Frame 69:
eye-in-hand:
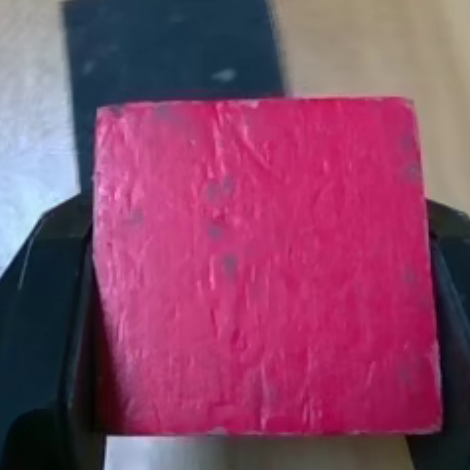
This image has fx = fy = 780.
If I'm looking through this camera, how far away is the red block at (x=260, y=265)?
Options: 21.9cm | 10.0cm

10.0cm

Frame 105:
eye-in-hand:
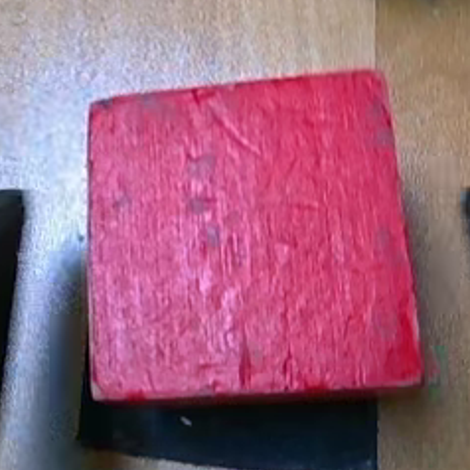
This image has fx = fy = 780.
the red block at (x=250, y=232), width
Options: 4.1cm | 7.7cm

4.1cm

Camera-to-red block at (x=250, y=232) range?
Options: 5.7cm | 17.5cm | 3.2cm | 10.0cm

10.0cm

